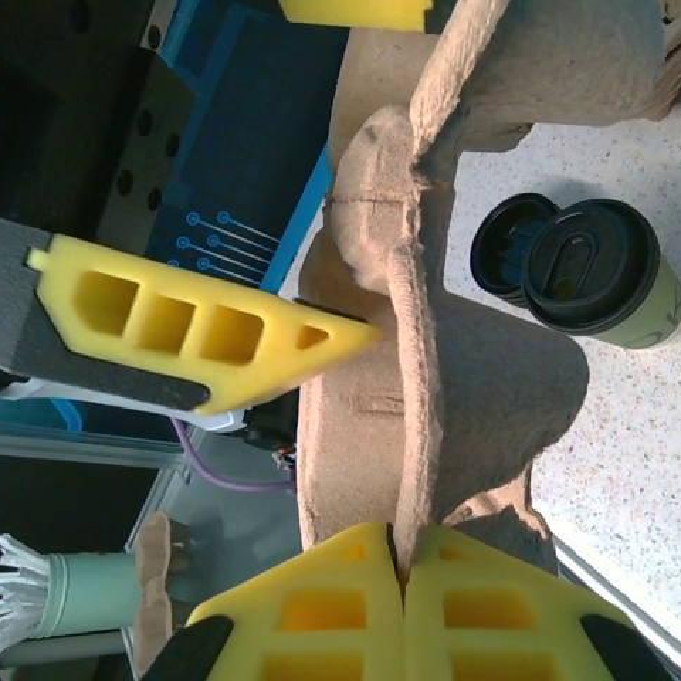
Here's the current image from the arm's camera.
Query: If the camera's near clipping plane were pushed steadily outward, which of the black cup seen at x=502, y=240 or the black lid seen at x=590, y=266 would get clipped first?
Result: the black lid
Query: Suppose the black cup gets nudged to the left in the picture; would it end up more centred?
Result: yes
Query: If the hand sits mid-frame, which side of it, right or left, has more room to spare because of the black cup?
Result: left
